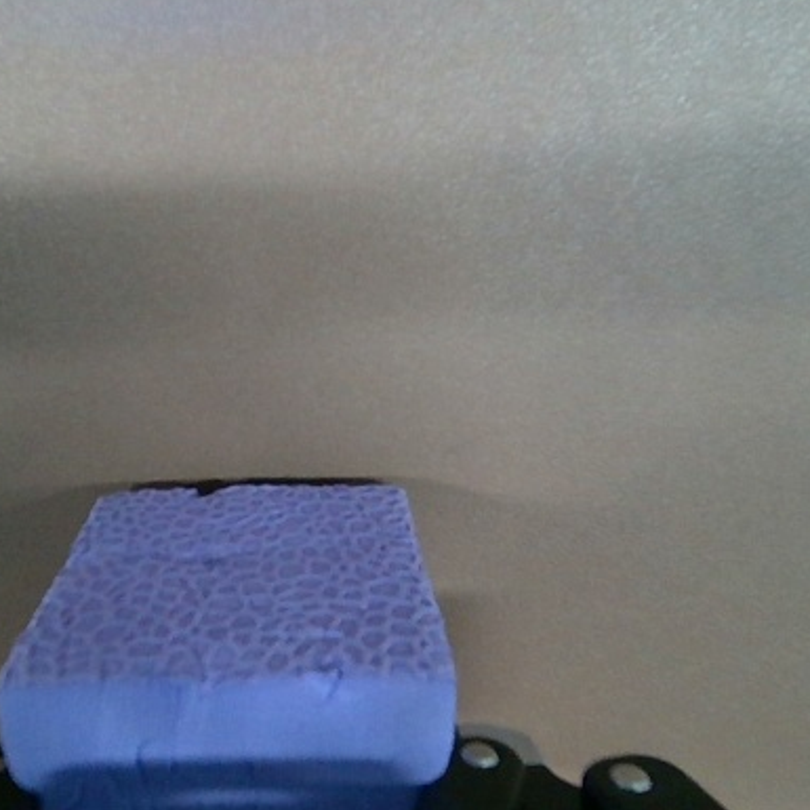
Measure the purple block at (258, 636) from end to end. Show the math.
Physical size: about 5.6 cm
Endpoints: (15, 645), (442, 630)
Size in the image = sqrt((442 - 15)^2 + (645 - 630)^2) = 427 px
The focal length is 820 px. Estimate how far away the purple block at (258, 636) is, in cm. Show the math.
Depth = focal length * physical size / size in the image = 820 * 5.6 / 427 = 10.8 cm
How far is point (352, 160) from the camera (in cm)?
14.6
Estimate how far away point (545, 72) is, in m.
0.141
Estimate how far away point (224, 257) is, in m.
0.150
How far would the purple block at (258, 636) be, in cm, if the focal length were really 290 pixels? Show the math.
Depth = focal length * physical size / size in the image = 290 * 5.6 / 427 = 3.8 cm
